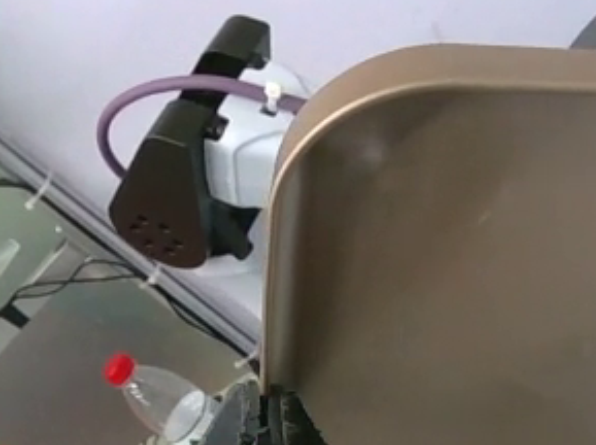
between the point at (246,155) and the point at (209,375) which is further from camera The point at (209,375)
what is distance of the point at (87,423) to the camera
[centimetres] 119.2 centimetres
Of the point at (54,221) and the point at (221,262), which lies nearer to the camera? The point at (221,262)
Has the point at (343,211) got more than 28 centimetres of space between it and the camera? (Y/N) N
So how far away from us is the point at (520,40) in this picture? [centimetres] 78.0 centimetres
